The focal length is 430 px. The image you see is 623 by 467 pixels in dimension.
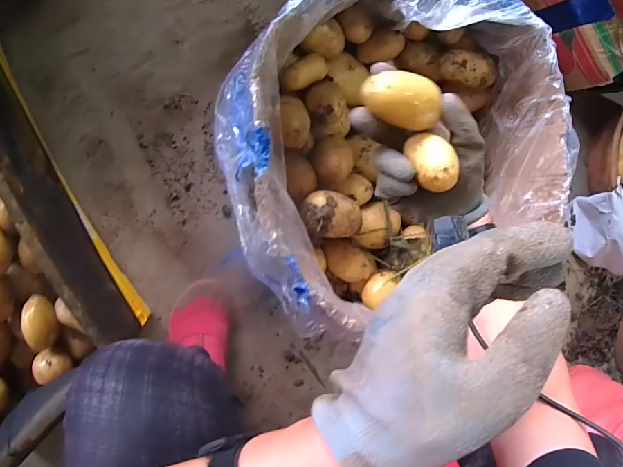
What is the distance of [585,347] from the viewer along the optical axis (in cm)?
81.9

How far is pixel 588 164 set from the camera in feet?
2.559

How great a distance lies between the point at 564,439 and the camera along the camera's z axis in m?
0.268

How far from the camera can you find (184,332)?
628 millimetres

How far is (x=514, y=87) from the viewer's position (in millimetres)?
537

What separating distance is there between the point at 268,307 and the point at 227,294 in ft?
0.228

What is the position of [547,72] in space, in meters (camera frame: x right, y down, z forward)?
(0.297, -0.227, 0.474)

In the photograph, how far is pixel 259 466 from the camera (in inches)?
6.89

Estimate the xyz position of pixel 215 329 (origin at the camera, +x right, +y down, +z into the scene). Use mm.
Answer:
(-151, 142, 636)

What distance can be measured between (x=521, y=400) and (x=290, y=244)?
1.025ft

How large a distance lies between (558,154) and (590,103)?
16.28 inches

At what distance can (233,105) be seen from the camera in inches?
20.21

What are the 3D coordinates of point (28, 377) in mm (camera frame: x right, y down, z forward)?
(-435, 185, 505)

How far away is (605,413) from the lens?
2.077 ft

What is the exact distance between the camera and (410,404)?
0.156m
